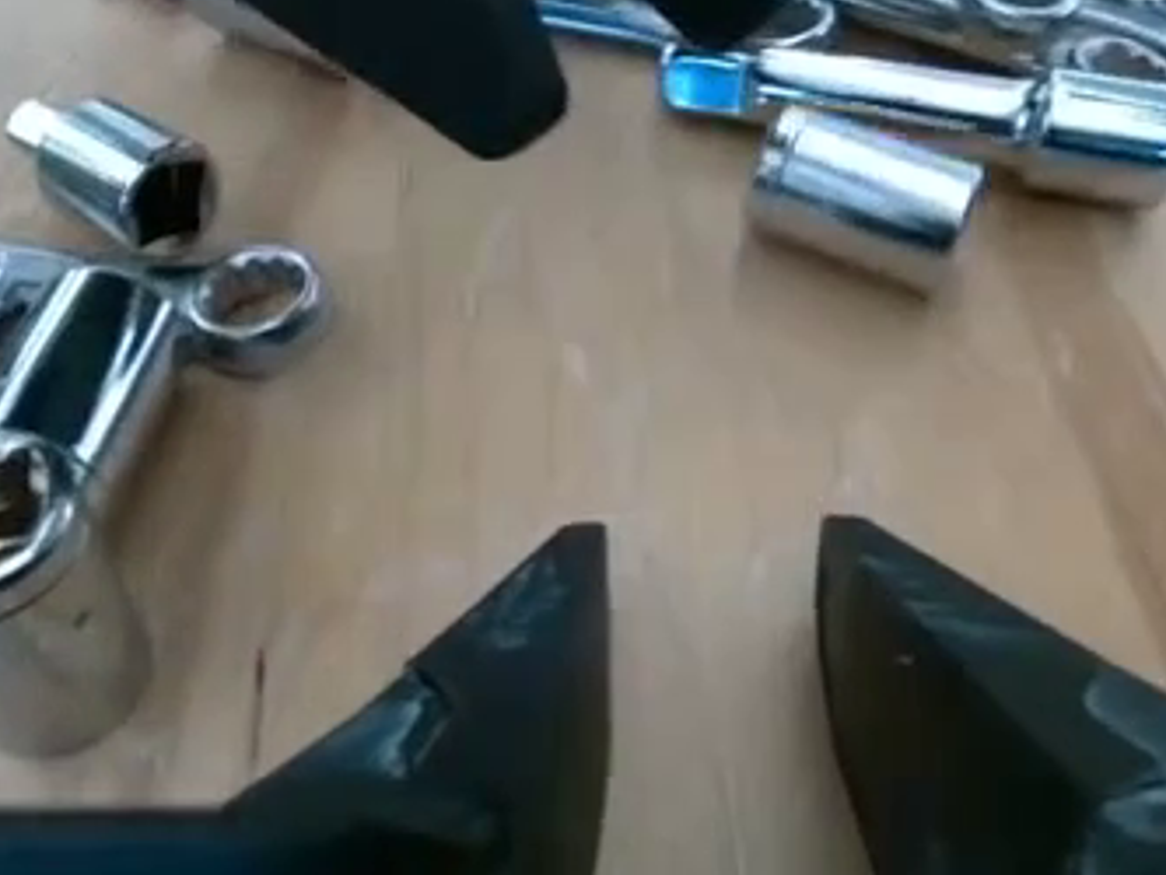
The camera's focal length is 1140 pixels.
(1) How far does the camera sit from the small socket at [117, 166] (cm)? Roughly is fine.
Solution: It's 13cm away.
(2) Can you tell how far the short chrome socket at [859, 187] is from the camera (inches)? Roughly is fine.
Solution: I'd say 5in.
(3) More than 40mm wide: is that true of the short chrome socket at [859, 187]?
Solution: no
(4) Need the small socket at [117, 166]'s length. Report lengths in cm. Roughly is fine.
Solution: It measures roughly 3cm.
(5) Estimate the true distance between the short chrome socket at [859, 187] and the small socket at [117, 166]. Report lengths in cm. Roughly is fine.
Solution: Best guess: 9cm.
